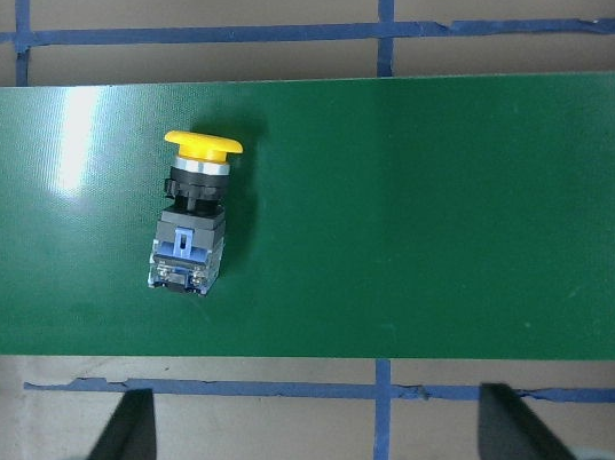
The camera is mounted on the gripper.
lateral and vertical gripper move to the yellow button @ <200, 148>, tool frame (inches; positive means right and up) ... -1.9, 2.9
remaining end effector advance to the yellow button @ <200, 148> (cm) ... 11.2
